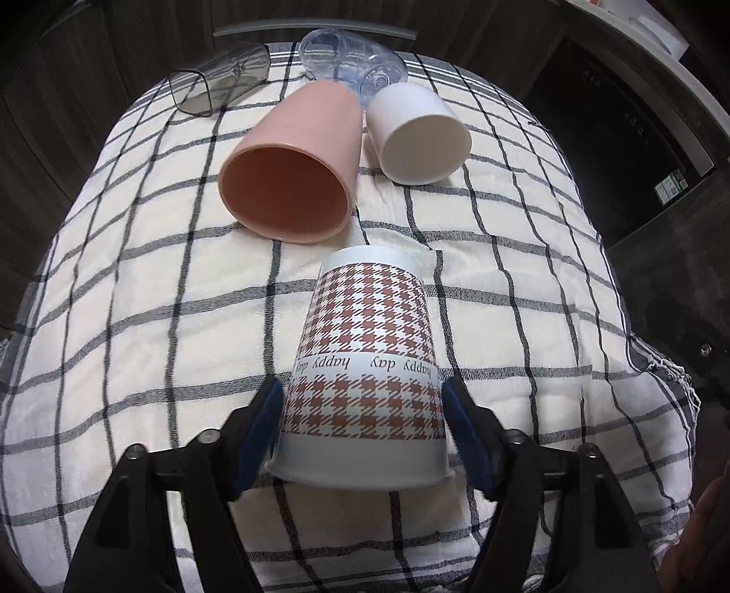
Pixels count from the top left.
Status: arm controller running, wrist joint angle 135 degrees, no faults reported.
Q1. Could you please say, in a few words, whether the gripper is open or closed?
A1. Open, around a paper cup

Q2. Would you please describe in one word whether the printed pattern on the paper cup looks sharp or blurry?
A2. Sharp

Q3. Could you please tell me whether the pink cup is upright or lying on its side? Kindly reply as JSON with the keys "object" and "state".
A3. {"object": "pink cup", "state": "lying on its side"}

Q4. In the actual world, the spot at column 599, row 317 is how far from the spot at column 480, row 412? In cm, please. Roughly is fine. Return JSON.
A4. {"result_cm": 22}

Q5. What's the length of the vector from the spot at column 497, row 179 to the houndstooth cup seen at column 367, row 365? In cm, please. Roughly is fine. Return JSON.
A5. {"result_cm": 23}

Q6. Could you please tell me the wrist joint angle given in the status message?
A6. The wrist joint angle is 135 degrees.

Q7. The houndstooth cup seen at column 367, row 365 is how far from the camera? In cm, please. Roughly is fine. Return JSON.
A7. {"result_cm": 9}

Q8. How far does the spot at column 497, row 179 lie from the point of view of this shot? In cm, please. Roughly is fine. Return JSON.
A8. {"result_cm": 22}

